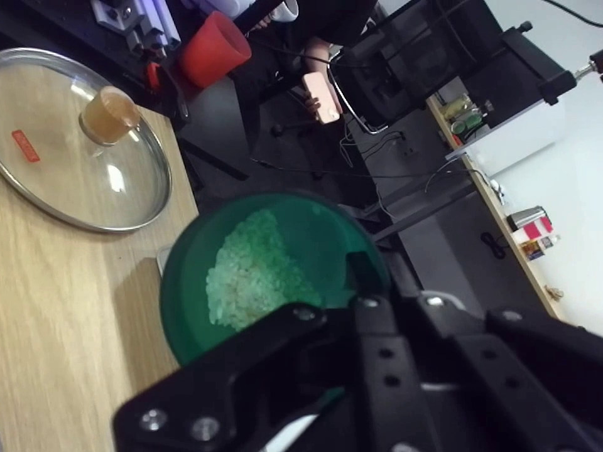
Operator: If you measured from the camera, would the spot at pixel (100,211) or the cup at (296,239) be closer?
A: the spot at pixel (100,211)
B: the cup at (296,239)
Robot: B
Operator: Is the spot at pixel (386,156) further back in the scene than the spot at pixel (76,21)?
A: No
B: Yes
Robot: B
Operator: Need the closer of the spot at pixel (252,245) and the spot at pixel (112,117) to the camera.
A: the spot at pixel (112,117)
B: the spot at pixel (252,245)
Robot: B
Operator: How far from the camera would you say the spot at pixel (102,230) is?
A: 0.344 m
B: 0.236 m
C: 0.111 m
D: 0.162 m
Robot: A
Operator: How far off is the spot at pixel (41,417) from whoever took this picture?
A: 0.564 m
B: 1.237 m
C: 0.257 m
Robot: C
